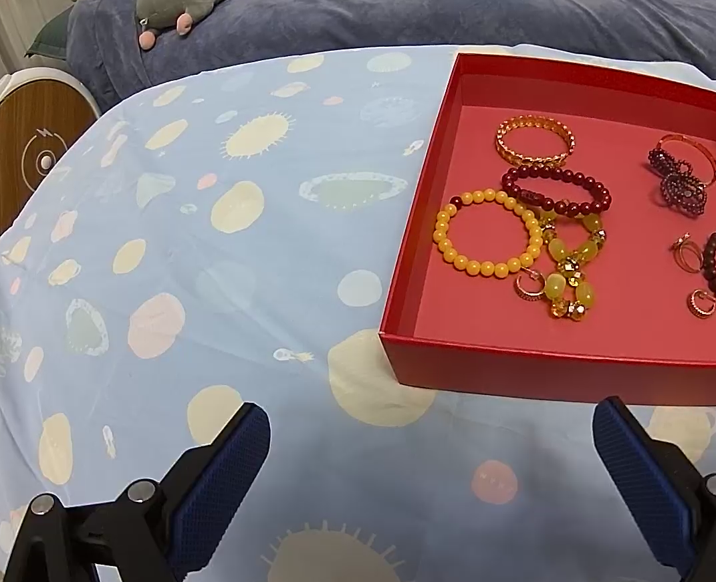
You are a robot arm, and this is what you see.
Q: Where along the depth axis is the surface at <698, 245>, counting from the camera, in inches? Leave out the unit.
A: 7.3
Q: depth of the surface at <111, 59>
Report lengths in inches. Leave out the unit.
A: 33.6
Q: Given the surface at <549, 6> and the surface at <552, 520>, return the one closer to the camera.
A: surface at <552, 520>
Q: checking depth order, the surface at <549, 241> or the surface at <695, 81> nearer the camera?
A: surface at <549, 241>
